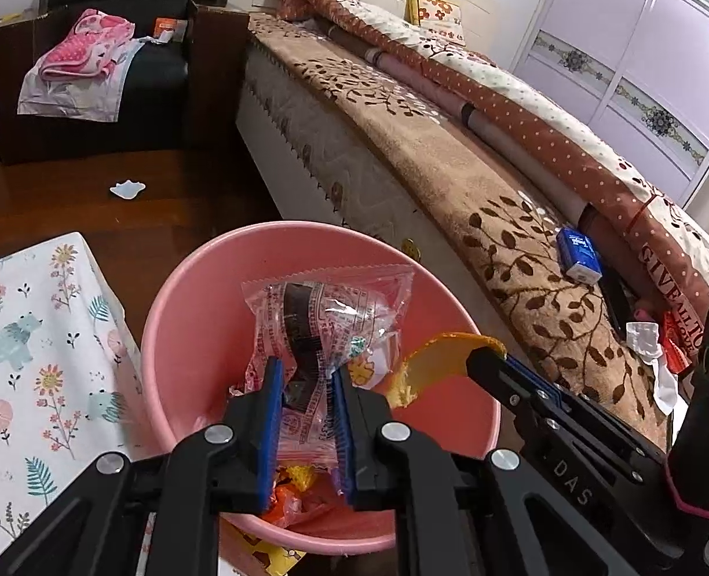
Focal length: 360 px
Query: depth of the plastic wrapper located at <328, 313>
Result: 12.8 cm
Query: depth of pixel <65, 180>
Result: 84.3 cm
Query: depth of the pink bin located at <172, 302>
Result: 18.1 cm
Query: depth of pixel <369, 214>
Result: 60.0 cm
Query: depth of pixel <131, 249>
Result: 79.8 cm
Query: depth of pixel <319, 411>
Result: 11.5 cm
